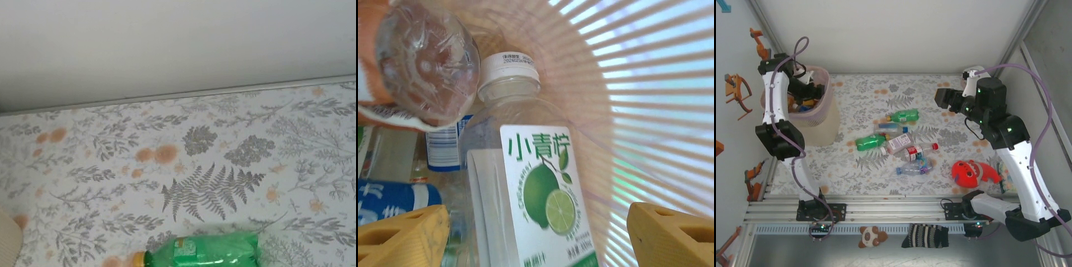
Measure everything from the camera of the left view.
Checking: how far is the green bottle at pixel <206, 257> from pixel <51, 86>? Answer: ~57.9 centimetres
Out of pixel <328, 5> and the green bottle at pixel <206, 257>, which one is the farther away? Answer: Pixel <328, 5>
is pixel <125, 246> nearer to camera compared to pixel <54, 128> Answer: Yes
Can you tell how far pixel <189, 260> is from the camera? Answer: ~45.2 centimetres
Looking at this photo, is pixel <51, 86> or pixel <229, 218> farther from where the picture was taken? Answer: Pixel <51, 86>
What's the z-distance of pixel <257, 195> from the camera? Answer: ~54.9 centimetres
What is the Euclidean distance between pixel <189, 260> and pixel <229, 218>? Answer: ~10.9 centimetres
